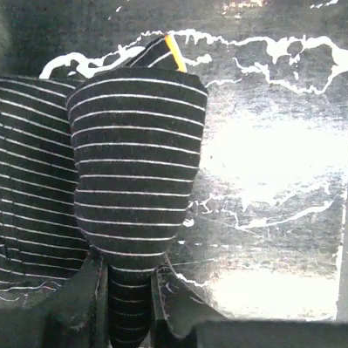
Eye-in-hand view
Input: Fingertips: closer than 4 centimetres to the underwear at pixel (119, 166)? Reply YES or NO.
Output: NO
